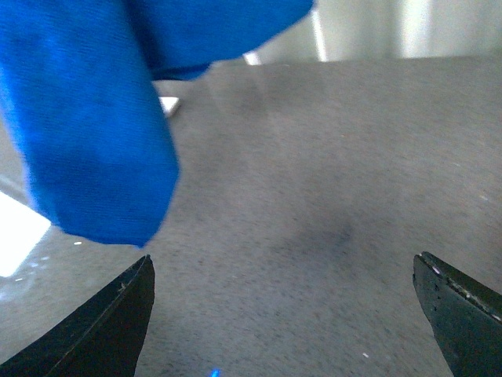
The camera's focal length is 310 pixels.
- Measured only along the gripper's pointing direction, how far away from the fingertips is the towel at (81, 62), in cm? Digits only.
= 13.1
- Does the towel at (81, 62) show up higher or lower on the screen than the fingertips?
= higher
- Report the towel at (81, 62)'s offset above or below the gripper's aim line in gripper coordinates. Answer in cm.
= 4.3 up
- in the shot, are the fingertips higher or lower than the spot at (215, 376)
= higher
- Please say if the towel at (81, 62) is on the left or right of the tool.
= left
